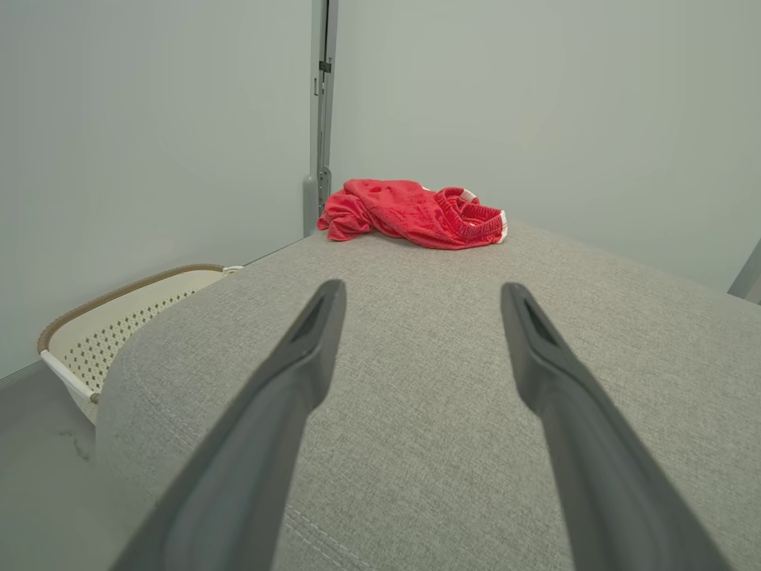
The distance from the camera to the basket comes out to 62.8 centimeters.
Lengthwise, the garment comes in at around 21.8 centimeters.
The Euclidean distance from the basket to the garment measures 54.6 centimeters.
